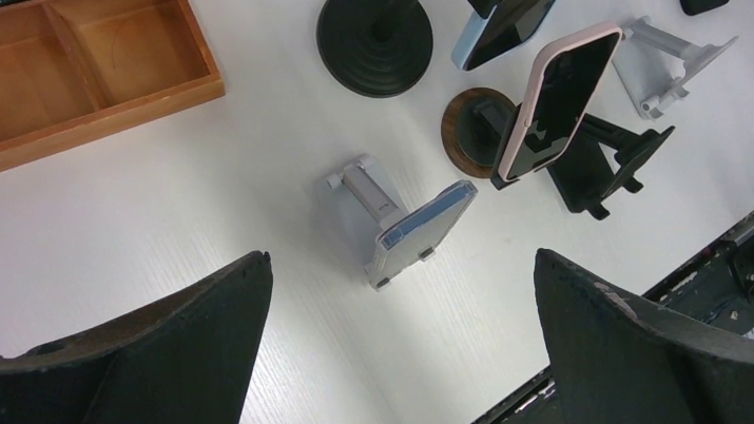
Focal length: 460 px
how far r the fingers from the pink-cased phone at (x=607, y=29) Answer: 259 millimetres.
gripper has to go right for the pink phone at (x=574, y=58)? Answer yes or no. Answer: Yes.
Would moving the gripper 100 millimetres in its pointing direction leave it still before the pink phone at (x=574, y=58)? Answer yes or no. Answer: Yes.
